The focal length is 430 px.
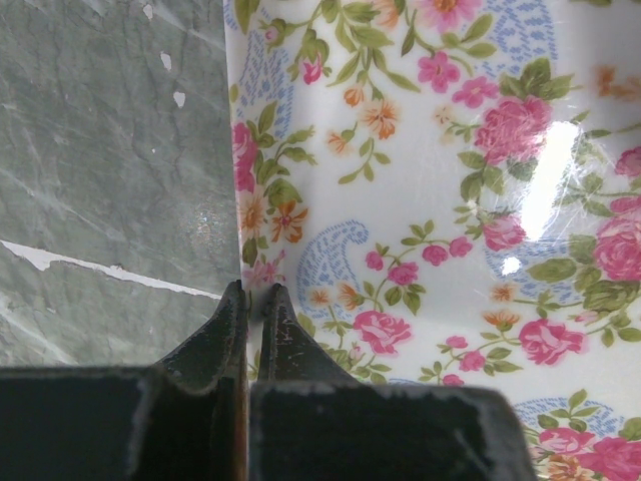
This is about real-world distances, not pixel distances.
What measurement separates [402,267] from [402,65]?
0.060 meters

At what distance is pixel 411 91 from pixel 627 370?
0.116m

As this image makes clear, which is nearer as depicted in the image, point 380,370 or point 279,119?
point 279,119

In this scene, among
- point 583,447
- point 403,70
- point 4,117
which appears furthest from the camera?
point 583,447

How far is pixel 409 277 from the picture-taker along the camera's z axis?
14.2 centimetres

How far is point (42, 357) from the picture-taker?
18.5 cm

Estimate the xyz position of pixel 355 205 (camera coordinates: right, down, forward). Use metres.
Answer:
(0.010, -0.010, 0.133)

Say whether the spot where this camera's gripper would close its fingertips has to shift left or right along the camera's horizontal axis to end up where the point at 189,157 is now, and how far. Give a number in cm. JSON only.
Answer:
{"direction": "left", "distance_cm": 2.2}

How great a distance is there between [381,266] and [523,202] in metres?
0.044

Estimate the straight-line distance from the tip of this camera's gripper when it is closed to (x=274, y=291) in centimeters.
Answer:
1.8

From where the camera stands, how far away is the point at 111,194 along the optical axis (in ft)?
0.469

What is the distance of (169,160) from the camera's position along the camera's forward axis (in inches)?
5.32

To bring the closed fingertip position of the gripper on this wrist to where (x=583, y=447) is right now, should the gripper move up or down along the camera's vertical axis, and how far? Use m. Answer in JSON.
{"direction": "down", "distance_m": 0.058}

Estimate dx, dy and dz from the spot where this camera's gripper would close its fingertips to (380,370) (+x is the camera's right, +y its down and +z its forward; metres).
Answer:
(0.041, 0.029, 0.013)

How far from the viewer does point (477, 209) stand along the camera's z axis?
12.9 centimetres

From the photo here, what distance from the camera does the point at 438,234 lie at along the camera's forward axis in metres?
0.134

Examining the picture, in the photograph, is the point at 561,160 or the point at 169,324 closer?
the point at 561,160

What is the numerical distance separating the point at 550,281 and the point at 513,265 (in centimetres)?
1.2

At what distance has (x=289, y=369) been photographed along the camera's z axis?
0.078 m

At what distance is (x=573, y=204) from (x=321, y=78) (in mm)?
77

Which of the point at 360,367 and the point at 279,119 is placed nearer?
the point at 279,119

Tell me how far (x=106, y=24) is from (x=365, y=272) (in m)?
0.107

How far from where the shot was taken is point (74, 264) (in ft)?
0.521

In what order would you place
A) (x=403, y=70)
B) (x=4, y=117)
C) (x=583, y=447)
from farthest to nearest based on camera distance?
(x=583, y=447)
(x=4, y=117)
(x=403, y=70)

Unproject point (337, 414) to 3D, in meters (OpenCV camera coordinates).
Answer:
(0.001, 0.013, 0.032)

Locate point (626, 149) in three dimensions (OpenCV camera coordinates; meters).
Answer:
(0.078, -0.023, 0.117)

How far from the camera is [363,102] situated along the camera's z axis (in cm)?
11.8
